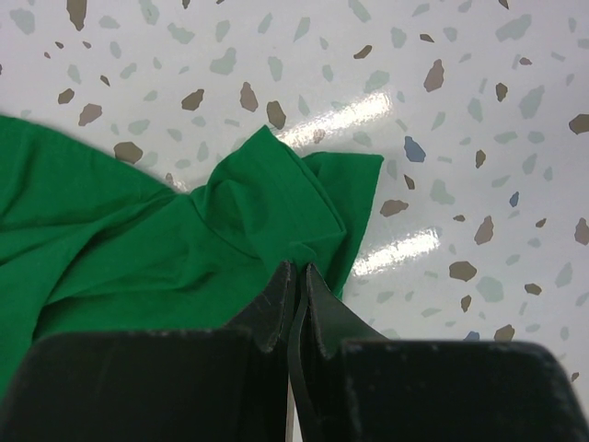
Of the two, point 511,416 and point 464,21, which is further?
point 464,21

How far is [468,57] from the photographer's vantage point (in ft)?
0.835

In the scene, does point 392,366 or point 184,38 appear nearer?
point 392,366

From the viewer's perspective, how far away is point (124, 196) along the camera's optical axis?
264 millimetres

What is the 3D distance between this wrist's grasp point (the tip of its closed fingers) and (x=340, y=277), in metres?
0.104

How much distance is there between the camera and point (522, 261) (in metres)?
0.276

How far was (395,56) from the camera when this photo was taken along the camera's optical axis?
10.03 inches

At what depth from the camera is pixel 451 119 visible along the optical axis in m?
0.261

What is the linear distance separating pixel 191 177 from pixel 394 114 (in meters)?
0.155

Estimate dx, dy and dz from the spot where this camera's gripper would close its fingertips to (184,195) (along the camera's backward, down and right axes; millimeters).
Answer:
(-109, -40, -82)

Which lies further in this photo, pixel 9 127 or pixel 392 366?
pixel 9 127

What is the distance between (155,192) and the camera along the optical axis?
0.866 feet

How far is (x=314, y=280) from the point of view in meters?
0.118

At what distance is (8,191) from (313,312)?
28.0 centimetres

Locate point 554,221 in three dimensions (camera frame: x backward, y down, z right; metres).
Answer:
(-0.271, -0.004, 0.191)

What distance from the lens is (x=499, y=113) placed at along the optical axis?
26.0 centimetres

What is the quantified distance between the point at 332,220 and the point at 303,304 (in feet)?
0.481

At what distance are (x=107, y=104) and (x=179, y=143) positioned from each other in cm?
5.9

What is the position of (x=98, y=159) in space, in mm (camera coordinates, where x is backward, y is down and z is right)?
(-261, -49, -148)

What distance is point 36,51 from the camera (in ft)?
0.839

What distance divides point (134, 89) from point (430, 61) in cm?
21.3

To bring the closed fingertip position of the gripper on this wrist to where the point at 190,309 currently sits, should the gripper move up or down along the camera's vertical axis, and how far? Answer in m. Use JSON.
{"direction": "down", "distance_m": 0.045}

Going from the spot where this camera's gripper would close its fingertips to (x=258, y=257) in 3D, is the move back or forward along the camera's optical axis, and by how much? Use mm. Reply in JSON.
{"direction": "forward", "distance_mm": 113}

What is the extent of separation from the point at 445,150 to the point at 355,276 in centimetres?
11.5

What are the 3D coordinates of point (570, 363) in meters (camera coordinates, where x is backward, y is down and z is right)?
(-0.288, 0.110, 0.216)
